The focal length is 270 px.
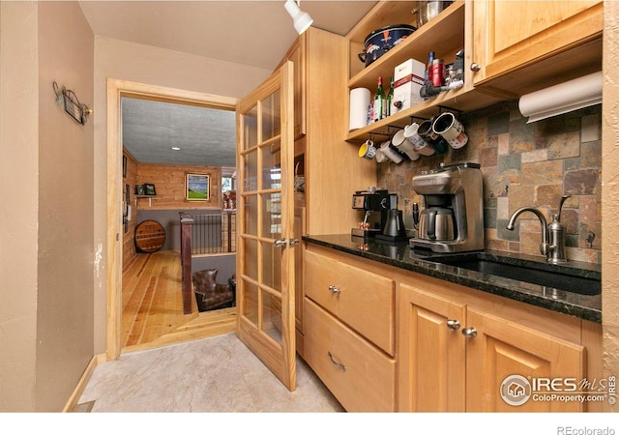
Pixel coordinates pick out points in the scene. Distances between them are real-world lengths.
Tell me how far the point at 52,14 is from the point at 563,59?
212 cm

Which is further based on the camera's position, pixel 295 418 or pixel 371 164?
pixel 371 164

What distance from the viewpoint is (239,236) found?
2219 millimetres

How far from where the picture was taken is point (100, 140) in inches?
75.5

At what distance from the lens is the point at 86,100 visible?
177cm

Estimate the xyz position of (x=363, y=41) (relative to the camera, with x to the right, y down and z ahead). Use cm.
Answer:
(38, -124, 190)

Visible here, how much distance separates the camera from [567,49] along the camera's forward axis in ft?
2.66

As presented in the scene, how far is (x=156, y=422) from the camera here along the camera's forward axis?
0.63 metres

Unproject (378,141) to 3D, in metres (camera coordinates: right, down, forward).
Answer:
(0.49, -0.53, 1.90)

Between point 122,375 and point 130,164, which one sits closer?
point 122,375

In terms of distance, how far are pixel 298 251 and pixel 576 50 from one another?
5.14 feet

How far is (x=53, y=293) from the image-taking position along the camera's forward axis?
1289 mm

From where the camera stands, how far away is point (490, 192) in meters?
1.29

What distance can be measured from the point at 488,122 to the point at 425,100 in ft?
1.06

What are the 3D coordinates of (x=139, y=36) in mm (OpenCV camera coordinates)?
(-1210, -1292, 1926)

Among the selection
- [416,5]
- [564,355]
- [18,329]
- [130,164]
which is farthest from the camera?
[130,164]

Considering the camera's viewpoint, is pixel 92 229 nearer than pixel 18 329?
No

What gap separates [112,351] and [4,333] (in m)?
0.98

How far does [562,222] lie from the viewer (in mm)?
1041

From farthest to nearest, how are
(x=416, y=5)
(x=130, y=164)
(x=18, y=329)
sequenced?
(x=130, y=164), (x=416, y=5), (x=18, y=329)

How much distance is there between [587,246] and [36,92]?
225 centimetres

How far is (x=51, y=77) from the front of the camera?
4.15 feet

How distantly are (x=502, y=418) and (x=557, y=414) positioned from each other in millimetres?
109
